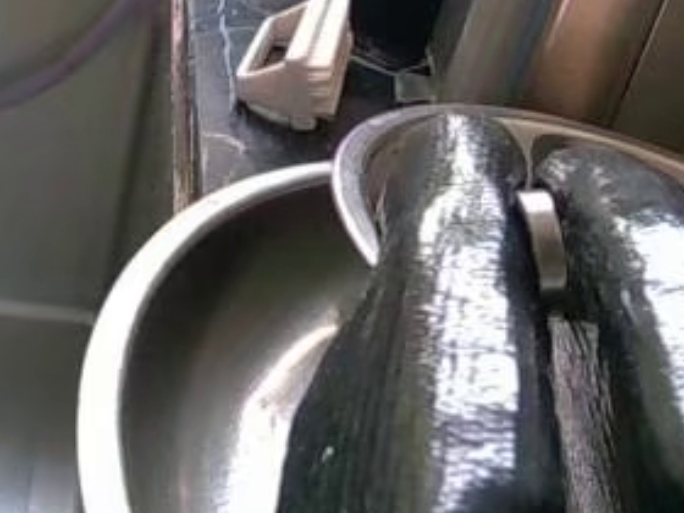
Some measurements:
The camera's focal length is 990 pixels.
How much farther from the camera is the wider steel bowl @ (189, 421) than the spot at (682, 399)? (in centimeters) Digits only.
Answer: 10.4
